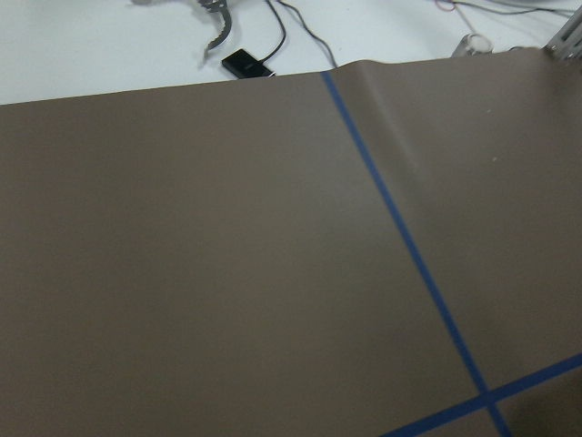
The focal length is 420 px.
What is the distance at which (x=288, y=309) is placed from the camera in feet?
1.248

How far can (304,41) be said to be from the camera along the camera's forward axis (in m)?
0.738

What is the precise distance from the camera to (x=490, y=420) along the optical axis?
37.5 centimetres

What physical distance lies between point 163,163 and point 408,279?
275 mm

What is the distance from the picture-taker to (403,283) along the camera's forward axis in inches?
16.73

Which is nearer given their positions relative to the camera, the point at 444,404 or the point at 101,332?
the point at 101,332

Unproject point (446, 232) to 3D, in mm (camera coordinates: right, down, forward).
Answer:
(174, 14, 473)

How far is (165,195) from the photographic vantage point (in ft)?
1.340

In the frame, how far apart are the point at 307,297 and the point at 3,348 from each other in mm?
244

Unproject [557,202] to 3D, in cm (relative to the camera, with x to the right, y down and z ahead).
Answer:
(34.6, -2.3, 54.5)

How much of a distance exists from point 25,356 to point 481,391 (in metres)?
0.383

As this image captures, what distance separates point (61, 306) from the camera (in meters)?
0.335

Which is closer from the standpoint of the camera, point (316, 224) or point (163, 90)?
point (316, 224)

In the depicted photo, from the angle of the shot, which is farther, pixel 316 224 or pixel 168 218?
pixel 316 224

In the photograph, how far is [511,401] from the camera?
38.9cm

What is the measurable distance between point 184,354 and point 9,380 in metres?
0.123

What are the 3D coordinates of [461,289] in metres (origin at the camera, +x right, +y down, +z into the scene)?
(0.177, 0.072, 0.439)

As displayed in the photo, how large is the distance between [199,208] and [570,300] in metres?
0.416

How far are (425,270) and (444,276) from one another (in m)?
0.022

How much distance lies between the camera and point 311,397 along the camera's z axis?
1.141 feet

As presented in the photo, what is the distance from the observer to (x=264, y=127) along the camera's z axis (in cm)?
48.5

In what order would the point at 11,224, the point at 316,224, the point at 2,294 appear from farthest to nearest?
the point at 316,224
the point at 11,224
the point at 2,294

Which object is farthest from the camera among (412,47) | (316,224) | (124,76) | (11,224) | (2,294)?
(412,47)
